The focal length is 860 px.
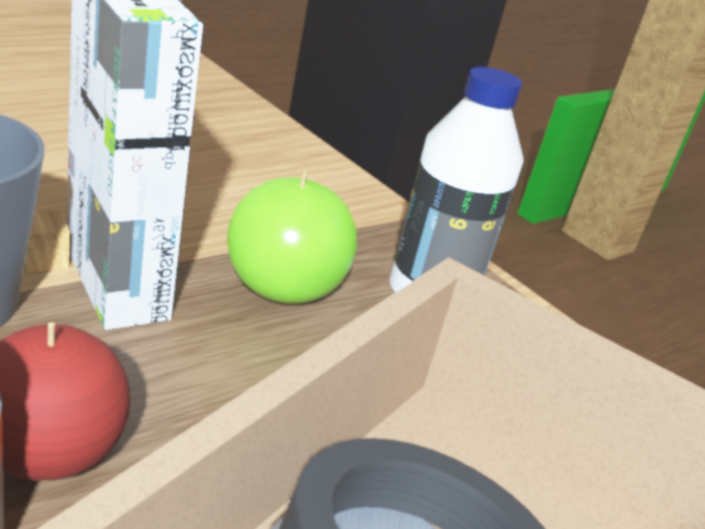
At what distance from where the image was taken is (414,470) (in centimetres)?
33.6

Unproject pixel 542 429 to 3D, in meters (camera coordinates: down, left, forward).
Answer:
(0.083, -0.095, 0.436)

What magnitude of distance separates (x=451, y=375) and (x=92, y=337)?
0.624 ft

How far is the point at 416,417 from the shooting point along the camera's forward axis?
0.449 meters

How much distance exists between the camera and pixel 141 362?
1.463ft

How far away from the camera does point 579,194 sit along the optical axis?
2122mm

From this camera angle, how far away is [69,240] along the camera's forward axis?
1.675ft

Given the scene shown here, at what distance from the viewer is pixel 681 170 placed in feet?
8.924

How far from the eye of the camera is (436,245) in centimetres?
52.0

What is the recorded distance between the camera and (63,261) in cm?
50.2

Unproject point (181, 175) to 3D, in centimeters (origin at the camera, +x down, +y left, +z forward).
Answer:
(-4.5, 8.6, 43.2)

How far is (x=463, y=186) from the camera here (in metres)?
0.498

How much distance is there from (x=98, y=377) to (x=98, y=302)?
125 mm

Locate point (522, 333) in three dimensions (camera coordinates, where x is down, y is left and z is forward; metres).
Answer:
(0.034, -0.083, 0.424)
